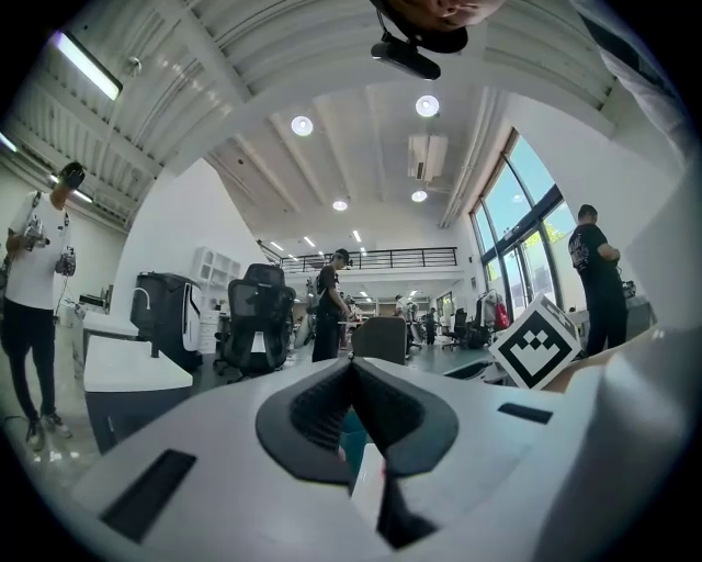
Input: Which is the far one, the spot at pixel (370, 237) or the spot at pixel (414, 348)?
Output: spot at pixel (370, 237)
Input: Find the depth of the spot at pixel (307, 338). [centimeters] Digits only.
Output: 170
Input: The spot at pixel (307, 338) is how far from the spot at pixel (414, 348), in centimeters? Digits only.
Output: 404
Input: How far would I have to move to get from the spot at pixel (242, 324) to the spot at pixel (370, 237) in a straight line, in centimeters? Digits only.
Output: 599
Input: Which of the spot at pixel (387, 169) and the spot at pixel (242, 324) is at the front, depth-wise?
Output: spot at pixel (242, 324)
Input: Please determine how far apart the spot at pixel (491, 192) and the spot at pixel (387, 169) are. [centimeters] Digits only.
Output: 344
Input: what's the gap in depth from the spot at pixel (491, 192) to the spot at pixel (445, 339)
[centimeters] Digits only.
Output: 165
